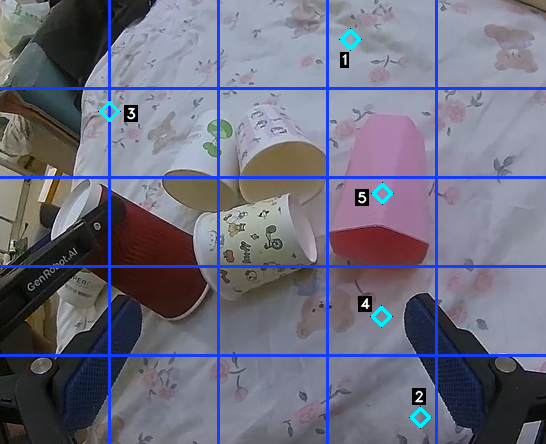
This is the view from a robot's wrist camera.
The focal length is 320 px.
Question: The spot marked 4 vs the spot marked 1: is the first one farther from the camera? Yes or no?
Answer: no

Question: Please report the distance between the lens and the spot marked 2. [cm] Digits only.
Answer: 15.4

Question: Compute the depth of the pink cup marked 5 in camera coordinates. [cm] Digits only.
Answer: 17.7

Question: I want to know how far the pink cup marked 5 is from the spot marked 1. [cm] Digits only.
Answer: 22.5

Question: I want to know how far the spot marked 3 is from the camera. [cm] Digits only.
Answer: 51.0

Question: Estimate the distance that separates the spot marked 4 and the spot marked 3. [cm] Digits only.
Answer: 55.3

